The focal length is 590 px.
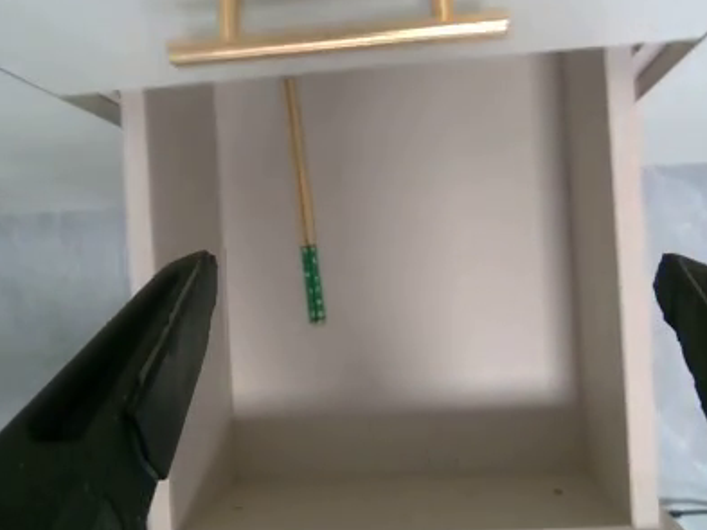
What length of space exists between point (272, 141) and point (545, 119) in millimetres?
247

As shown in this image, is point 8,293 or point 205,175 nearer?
point 205,175

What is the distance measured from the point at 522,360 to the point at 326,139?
10.54 inches

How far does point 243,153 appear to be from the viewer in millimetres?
555

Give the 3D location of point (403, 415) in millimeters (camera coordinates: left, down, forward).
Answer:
(-47, 139, 537)

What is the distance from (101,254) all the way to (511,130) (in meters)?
0.697

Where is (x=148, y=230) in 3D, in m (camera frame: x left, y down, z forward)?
(0.148, -0.024, 0.439)

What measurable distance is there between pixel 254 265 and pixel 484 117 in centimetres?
24.9

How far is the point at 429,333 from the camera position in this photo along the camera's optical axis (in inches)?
21.00

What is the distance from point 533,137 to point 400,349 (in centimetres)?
22.4

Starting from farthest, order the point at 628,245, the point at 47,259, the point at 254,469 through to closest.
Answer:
1. the point at 47,259
2. the point at 254,469
3. the point at 628,245

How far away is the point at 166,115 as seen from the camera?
1.534ft

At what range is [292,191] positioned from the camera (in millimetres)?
555

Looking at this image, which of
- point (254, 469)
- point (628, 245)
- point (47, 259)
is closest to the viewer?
point (628, 245)

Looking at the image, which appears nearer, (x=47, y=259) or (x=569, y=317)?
(x=569, y=317)

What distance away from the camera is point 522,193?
51.5 centimetres

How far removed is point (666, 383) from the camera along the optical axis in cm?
83.0

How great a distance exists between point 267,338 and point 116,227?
49.7 cm

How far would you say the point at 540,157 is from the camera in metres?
0.510

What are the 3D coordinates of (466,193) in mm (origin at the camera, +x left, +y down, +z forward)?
(-102, -64, 524)

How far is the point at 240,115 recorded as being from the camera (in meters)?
0.553

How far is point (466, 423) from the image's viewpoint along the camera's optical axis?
526 millimetres
